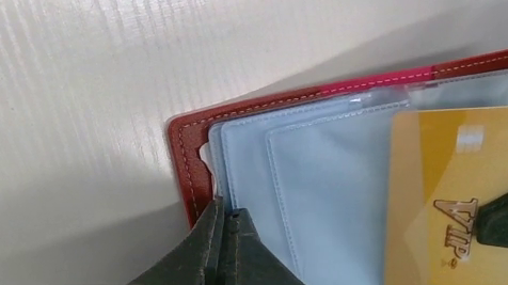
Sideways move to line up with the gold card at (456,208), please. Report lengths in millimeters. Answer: 82 right
